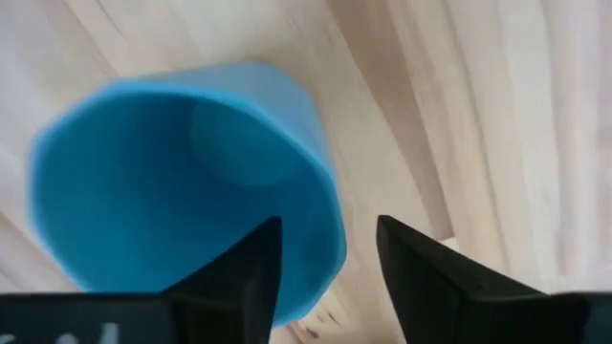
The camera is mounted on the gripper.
Which would the camera see as farther away: the spot at (584,274) or the spot at (219,154)? the spot at (584,274)
Camera distance of the spot at (512,70)? 6.0 inches
Does the spot at (23,133) fall at a range of less than 3 inches from the camera? (yes/no) no
